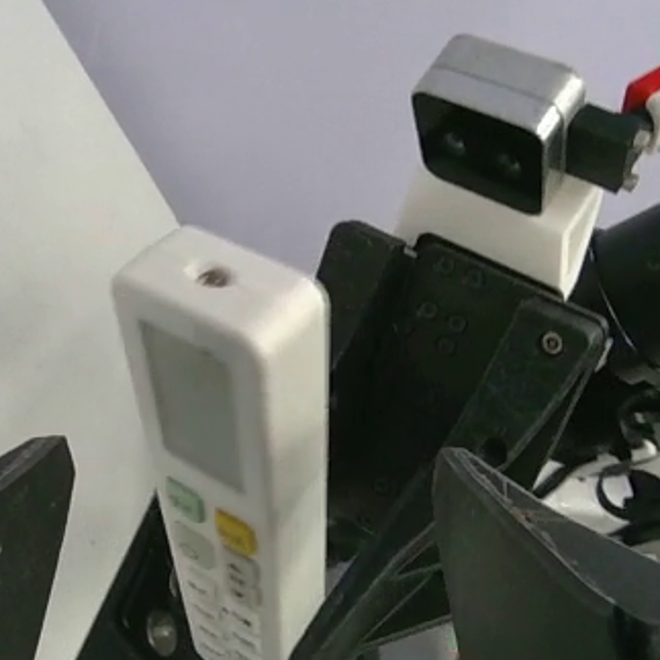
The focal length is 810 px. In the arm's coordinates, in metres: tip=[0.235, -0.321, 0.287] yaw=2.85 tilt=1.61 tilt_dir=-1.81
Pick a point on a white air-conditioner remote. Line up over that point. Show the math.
White air-conditioner remote: at (223, 327)
Where the gripper would land: (248, 461)
Offset right in the image ≈ -0.026 m
Offset up in the image ≈ 0.006 m
Image right, in the arm's axes = (cos(yaw), sin(yaw)) = (cos(2.85), sin(2.85)) = (-0.958, 0.287)
Image up, in the arm's axes = (-sin(yaw), cos(yaw)) = (-0.287, -0.958)
Move = offset right × image right + offset up × image up = -0.026 × (-0.958, 0.287) + 0.006 × (-0.287, -0.958) = (0.023, -0.013) m
Target = tip + move = (0.235, -0.321) + (0.023, -0.013) = (0.258, -0.334) m
Distance to move = √(0.023² + (-0.013)²) = 0.026 m
Already lined up (within 0.02 m)? 0.026 ≥ 0.02, so no
